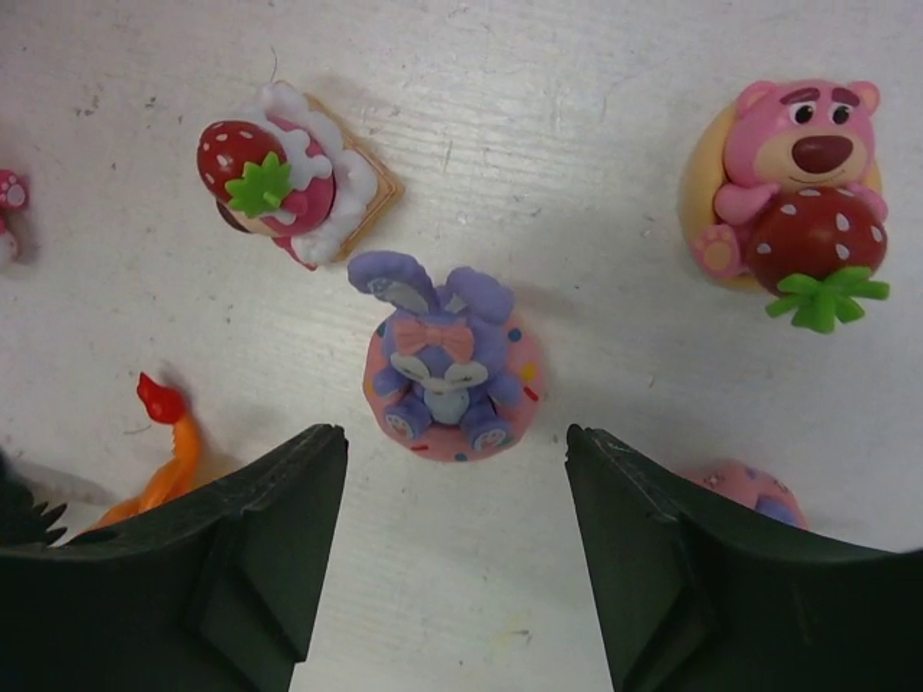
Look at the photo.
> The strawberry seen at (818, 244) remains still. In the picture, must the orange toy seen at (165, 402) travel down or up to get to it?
up
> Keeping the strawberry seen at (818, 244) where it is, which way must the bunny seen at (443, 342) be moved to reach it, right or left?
right
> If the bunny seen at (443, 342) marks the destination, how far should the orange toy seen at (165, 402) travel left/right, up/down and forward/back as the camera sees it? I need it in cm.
right 11.0, up 2.3 and back 6.8
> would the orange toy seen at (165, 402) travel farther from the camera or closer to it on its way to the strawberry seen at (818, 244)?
closer
